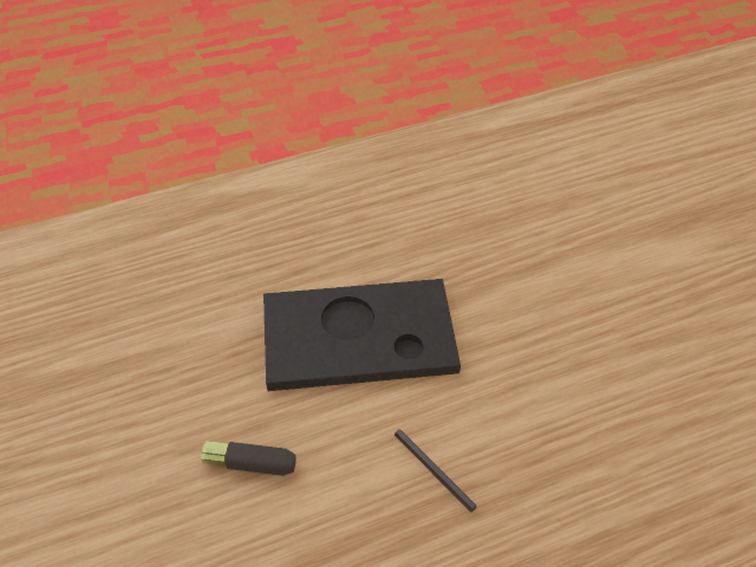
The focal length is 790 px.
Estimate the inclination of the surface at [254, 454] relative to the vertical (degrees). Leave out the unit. 89
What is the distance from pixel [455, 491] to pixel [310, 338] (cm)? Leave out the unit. 14
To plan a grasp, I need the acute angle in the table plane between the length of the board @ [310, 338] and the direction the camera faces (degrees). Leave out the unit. 83
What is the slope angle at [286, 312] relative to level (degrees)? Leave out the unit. 0
